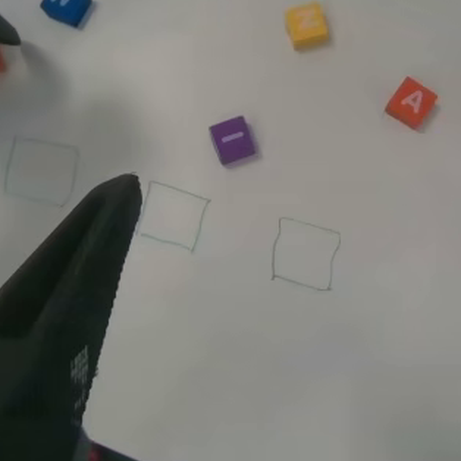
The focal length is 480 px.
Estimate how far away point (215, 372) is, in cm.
36.5
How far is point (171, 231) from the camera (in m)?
0.383
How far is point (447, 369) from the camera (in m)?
0.363
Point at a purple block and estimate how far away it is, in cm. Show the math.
Location: (231, 135)
Opposite edges: (226, 122), (239, 159)
Size in the image = √((239 − 226)² + (159 − 122)²) = 39 px
Real size ≈ 3.2 cm
Distance = focal length × real size / size in the image = 480 × 3.2 / 39 = 39.4 cm
